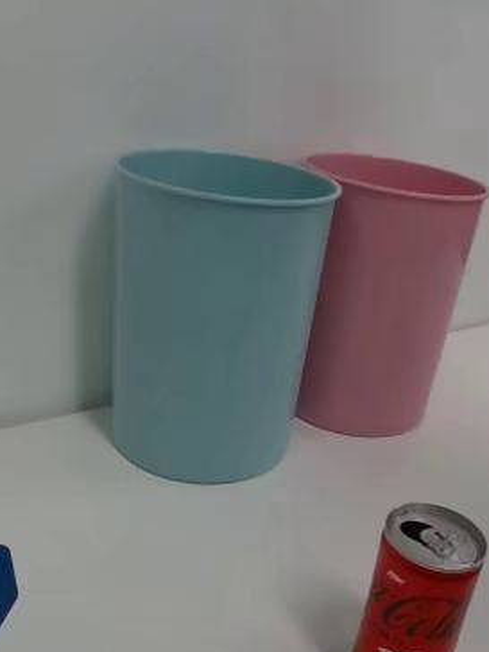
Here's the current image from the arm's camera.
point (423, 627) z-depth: 33.7 cm
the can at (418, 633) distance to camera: 33.9 cm
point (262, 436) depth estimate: 53.5 cm
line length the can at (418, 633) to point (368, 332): 28.3 cm
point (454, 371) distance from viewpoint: 77.1 cm
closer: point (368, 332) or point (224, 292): point (224, 292)
